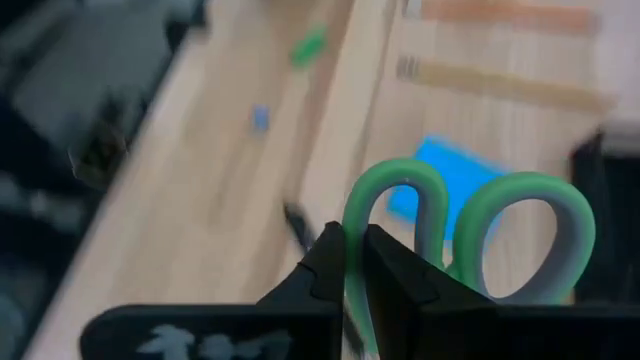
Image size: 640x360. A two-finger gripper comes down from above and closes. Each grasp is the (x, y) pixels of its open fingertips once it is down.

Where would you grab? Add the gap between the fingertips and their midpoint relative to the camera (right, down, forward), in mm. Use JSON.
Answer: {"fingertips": [[63, 179], [127, 167]], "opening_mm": 64, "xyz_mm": [-210, -8, 298]}

